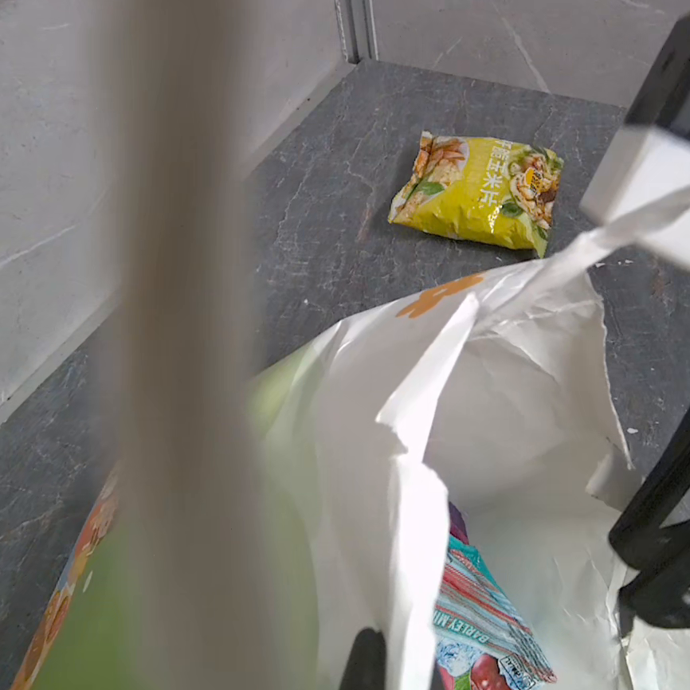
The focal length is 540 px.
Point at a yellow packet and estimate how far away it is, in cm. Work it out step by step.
Pixel: (481, 187)
Edge pixels: (411, 175), (552, 203)
Size in pixels = sqrt((552 - 411)^2 + (203 - 175)^2) = 144 px
Real size ≈ 13.1 cm
Depth = focal length * real size / size in pixels = 540 * 13.1 / 144 = 49.1 cm
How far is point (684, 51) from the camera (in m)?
0.106
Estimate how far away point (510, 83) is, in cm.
70.1
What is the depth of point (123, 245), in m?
0.512
